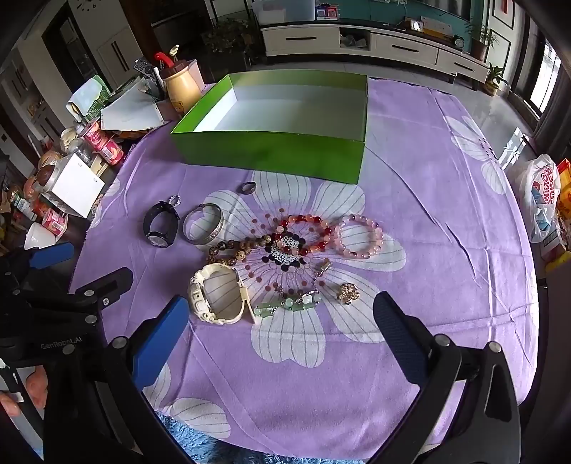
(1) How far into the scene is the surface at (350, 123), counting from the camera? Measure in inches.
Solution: 13.0
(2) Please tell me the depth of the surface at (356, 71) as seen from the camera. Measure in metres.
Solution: 1.272
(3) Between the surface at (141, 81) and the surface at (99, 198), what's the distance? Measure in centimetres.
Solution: 32.2
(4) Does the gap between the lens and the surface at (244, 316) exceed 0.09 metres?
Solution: Yes.
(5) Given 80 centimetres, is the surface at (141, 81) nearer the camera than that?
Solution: Yes.
